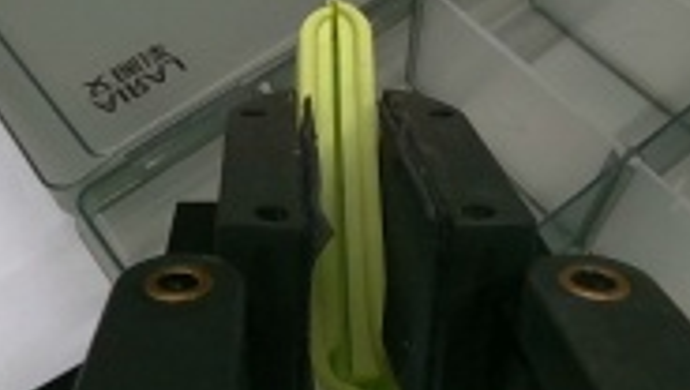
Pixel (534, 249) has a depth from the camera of 82 mm.
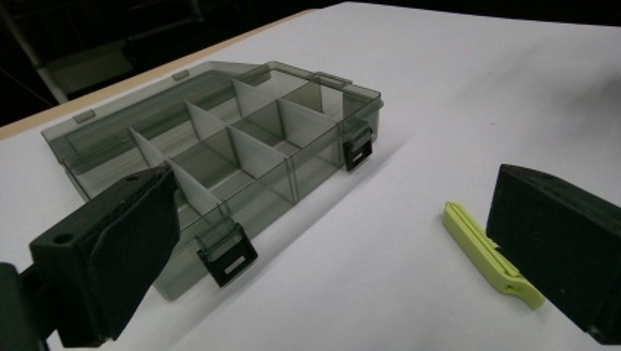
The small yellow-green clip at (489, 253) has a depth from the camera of 163 mm.
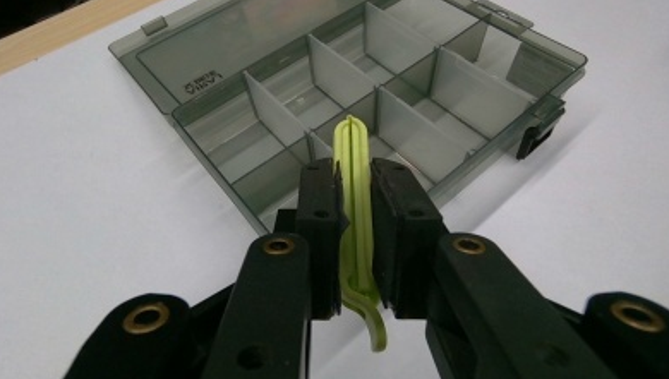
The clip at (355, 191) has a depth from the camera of 100 mm.
